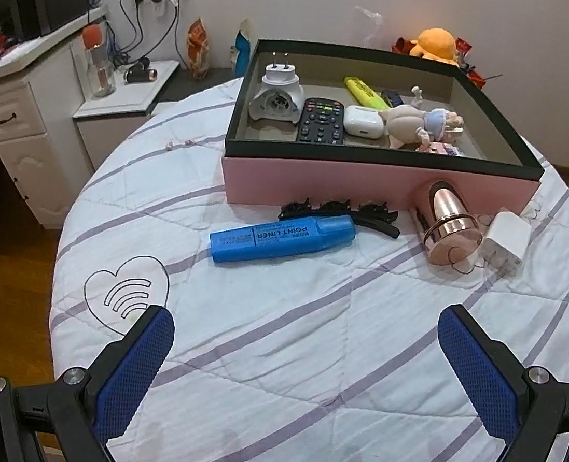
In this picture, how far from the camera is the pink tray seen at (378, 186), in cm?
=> 23.5cm.
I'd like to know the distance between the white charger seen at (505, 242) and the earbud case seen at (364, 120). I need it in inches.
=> 7.0in.
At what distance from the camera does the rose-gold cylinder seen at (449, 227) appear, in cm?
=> 20.2cm.
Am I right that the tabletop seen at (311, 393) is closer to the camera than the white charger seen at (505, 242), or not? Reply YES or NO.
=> YES.
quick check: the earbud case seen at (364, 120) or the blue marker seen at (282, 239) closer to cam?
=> The blue marker.
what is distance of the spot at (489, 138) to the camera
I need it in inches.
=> 11.7in.
